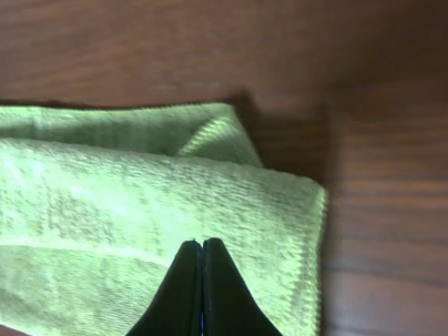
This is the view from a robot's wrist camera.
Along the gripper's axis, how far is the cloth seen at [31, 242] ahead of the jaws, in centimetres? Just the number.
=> 8.3
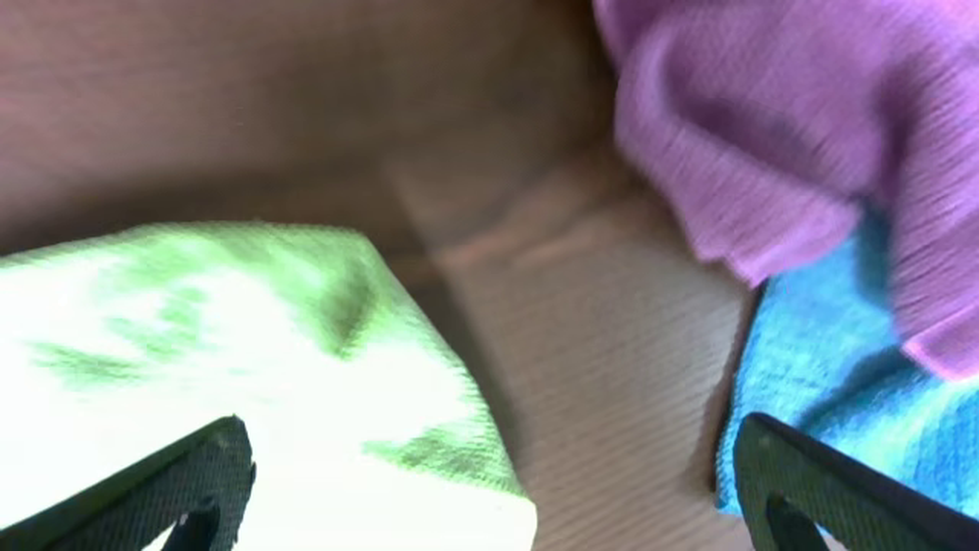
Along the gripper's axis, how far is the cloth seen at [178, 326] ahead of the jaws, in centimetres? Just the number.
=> 4.2
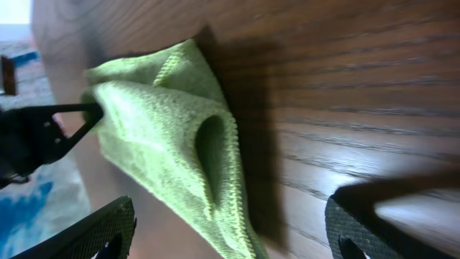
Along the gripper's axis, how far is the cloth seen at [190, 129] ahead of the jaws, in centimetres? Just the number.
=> 2.6
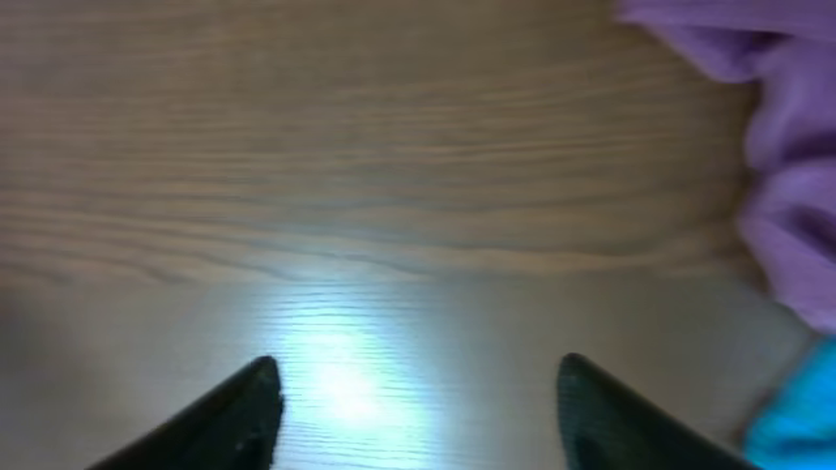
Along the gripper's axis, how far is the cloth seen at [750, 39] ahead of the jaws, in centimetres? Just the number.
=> 17.3
